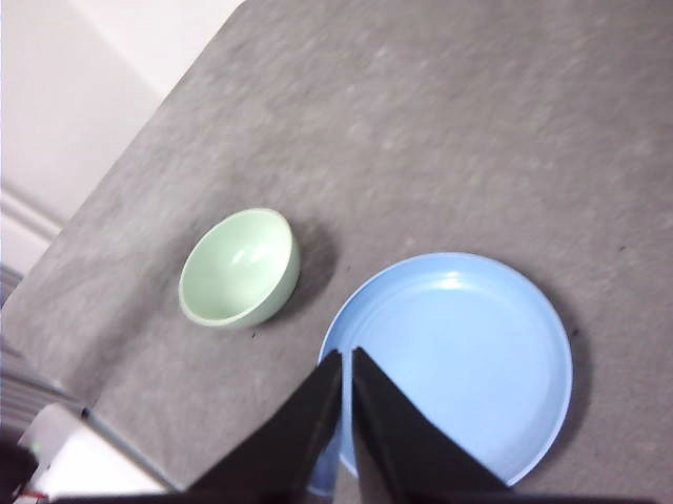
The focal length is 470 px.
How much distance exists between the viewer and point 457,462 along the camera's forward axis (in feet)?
0.238

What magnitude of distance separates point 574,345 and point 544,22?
39.0 cm

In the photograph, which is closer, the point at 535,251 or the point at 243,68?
the point at 535,251

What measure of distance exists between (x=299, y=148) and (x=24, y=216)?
3.547 feet

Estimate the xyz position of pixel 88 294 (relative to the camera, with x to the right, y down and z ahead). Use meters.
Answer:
(-0.350, 0.060, 0.652)

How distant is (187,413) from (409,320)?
243 millimetres

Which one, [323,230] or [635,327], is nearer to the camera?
[635,327]

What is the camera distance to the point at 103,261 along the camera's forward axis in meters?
0.677

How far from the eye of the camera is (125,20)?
111.9 centimetres

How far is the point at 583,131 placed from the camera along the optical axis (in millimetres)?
447

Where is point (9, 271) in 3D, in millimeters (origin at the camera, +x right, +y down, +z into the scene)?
(-942, 59, 1338)

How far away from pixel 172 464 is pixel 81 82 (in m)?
1.111

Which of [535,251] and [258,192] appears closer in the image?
[535,251]

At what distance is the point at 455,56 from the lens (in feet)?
1.917

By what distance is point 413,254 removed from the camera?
0.458 meters

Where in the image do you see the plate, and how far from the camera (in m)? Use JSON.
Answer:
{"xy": [463, 357], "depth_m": 0.381}

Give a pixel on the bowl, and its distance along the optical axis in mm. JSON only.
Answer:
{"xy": [240, 268], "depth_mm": 553}

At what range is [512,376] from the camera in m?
0.359

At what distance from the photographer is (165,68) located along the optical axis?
121.6 centimetres
